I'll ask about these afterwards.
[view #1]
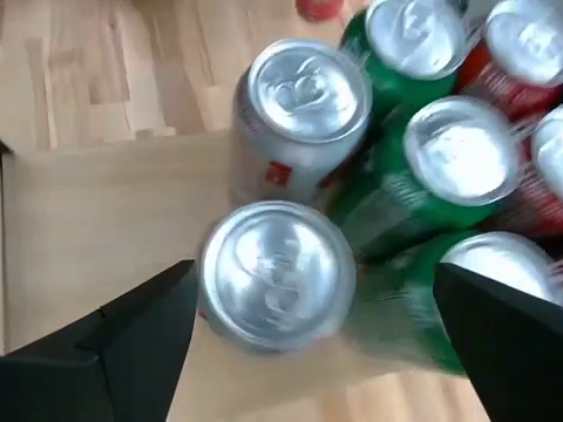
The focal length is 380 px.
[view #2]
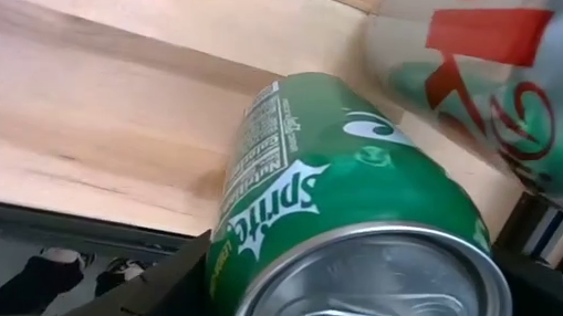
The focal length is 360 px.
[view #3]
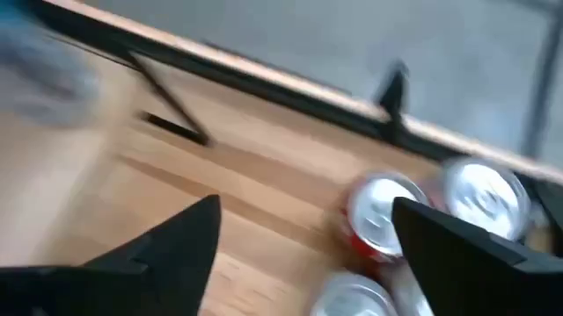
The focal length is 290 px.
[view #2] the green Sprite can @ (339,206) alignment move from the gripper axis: 6 mm left, 29 mm up
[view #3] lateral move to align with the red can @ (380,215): 53 mm right
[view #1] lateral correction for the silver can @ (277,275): Left
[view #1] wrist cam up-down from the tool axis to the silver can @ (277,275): 17 mm down
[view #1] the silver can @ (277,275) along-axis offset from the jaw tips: 30 mm
